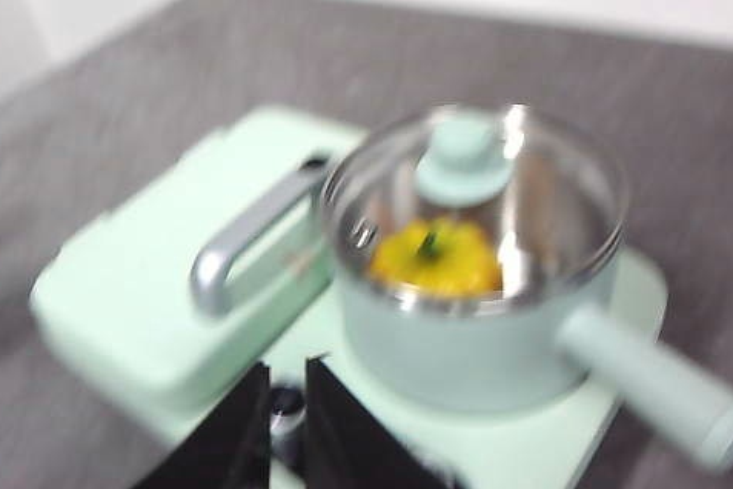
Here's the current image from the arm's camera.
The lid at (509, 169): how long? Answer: Best guess, 15.3 cm.
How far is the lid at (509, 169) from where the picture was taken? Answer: Its depth is about 35.2 cm.
